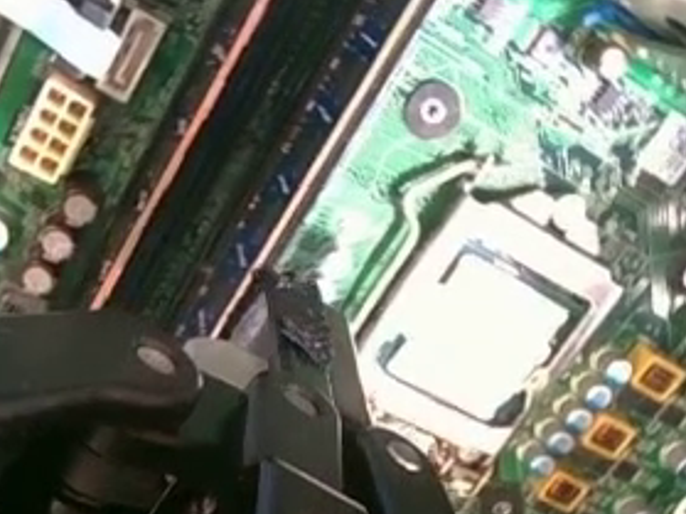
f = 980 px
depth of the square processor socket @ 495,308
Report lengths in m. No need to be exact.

0.22 m

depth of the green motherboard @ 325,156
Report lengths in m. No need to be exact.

0.18 m

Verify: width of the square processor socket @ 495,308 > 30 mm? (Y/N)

Y

